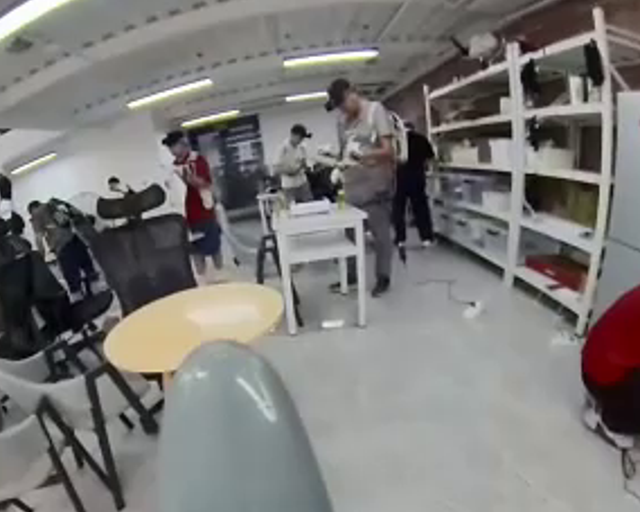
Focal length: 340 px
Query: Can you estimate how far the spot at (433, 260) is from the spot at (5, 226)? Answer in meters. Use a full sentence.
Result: The distance from the spot at (5, 226) to the spot at (433, 260) is 4.478 meters.
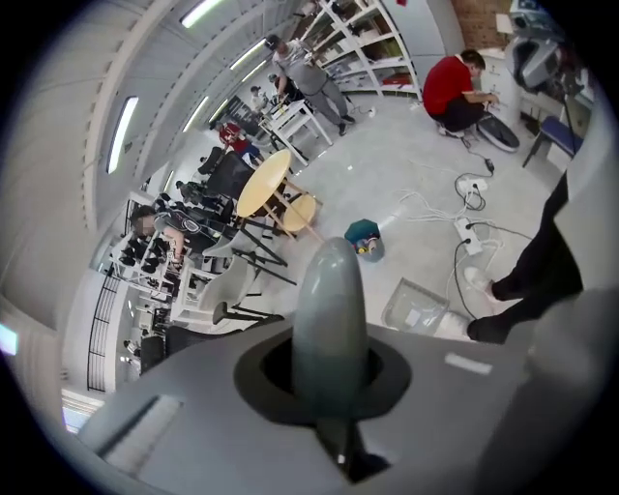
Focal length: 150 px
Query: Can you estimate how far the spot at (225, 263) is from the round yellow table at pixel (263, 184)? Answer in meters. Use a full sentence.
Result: The distance from the round yellow table at pixel (263, 184) to the spot at (225, 263) is 2.027 meters.
